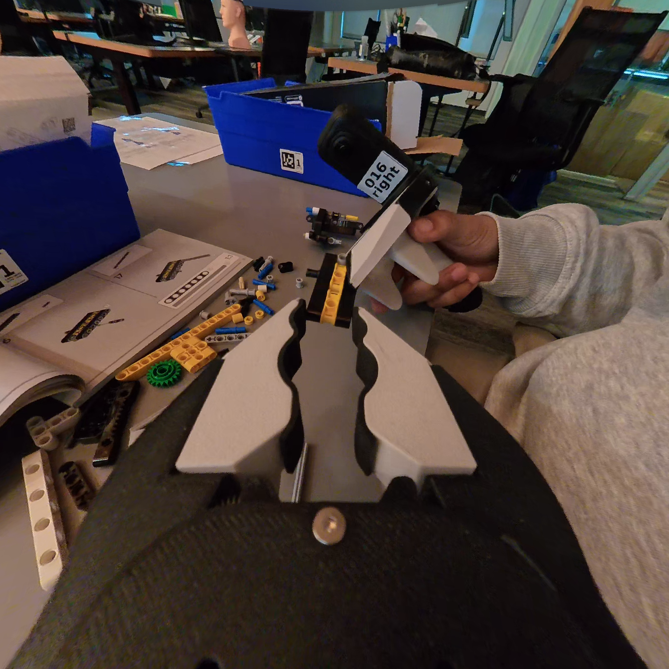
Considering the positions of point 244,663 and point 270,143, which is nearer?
point 244,663

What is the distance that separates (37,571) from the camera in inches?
5.04

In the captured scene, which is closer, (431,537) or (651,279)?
(431,537)

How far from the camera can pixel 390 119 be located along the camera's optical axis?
0.408 m

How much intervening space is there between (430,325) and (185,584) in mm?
255

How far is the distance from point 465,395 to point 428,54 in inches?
66.51

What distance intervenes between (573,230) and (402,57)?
149.0cm

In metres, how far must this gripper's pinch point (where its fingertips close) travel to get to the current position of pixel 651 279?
0.300

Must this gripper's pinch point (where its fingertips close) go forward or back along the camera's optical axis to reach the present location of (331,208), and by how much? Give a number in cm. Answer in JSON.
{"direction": "forward", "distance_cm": 26.4}

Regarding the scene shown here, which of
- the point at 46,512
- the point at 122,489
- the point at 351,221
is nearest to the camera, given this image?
the point at 122,489

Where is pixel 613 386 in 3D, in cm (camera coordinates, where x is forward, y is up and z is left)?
(15.6, -2.9, -15.5)

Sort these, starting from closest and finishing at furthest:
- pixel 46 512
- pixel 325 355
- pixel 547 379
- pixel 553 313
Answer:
pixel 46 512 → pixel 547 379 → pixel 325 355 → pixel 553 313

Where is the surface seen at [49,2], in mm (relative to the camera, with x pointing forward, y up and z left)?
(2802, 3317, 2844)

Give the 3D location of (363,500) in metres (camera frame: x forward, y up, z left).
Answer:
(0.160, -0.095, -0.016)

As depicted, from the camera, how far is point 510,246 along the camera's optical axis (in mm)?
260

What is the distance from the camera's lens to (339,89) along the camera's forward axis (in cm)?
40.1

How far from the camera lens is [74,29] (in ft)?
8.594

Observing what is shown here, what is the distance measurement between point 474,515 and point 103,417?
20.5cm

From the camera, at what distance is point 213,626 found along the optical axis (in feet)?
0.130

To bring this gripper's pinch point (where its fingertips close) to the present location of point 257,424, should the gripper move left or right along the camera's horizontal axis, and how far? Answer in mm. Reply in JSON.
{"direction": "left", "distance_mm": 20}

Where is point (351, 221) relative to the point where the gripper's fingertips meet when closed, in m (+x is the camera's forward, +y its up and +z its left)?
(0.190, 0.124, -0.020)

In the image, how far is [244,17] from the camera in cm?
214.1

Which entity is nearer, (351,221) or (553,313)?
(553,313)

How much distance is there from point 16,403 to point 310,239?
263mm

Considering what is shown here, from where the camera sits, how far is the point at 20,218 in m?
0.213

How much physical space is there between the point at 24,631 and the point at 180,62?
2.793 metres

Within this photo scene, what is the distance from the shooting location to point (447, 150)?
0.444 metres
